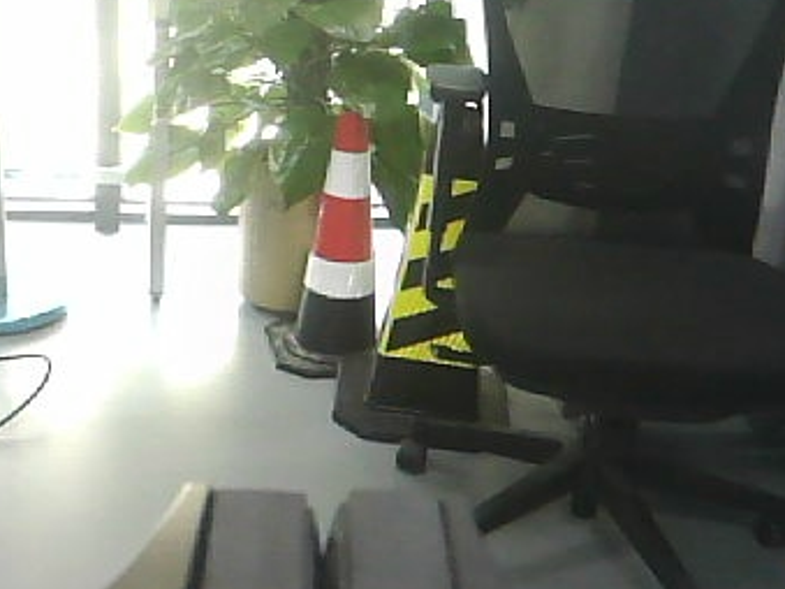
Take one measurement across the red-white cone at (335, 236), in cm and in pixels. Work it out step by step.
Real span ≈ 45.2 cm
Opposite edges: (335, 124), (335, 355)
Span in pixels = 355 - 124 = 231 px
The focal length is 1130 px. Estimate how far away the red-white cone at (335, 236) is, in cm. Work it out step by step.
Depth = focal length * real span / span in pixels = 1130 * 45.2 / 231 = 221.1 cm
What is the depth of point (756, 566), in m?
1.705
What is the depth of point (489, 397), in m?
2.042
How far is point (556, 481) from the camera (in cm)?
164.5
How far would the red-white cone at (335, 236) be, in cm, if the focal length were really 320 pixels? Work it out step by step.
Depth = focal length * real span / span in pixels = 320 * 45.2 / 231 = 62.6 cm
